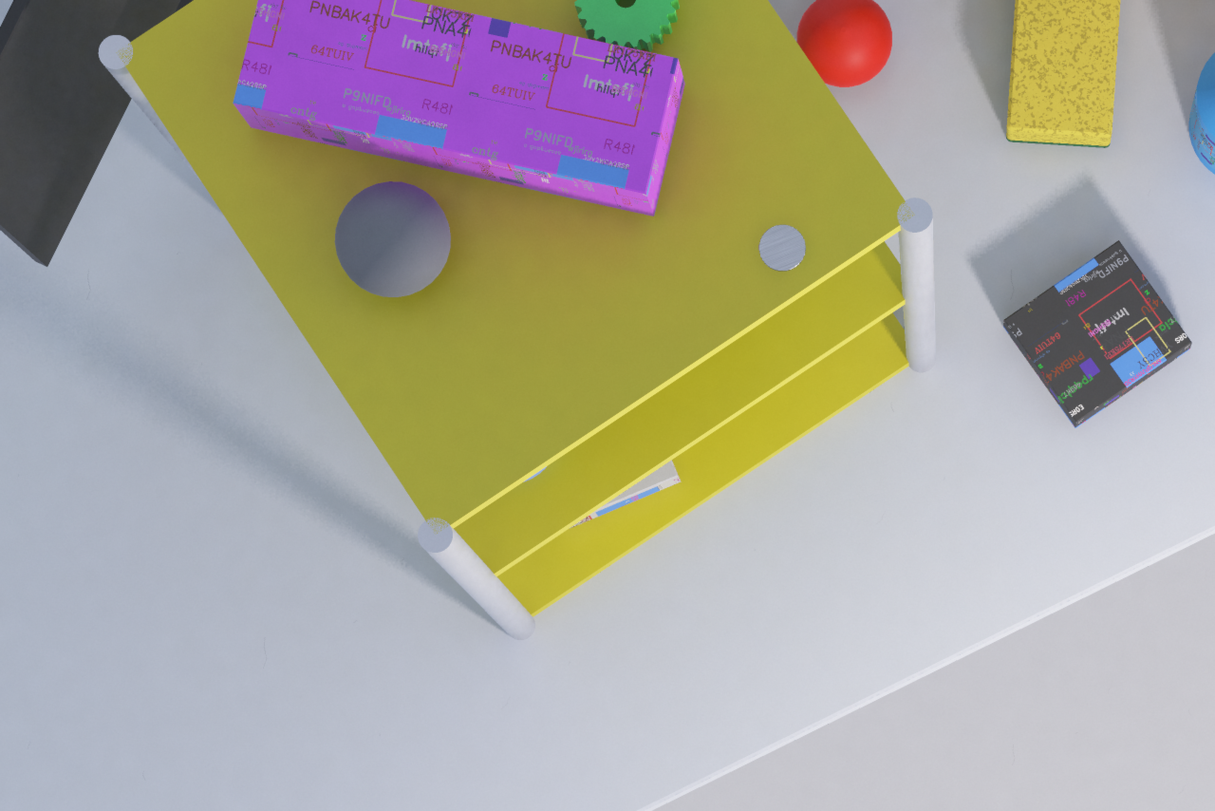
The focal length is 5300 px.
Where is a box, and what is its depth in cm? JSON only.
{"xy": [1096, 334], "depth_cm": 309.3}
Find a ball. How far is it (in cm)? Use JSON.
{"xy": [846, 40], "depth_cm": 309.8}
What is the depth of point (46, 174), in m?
2.93
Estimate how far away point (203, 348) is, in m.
3.16
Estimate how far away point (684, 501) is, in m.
3.11
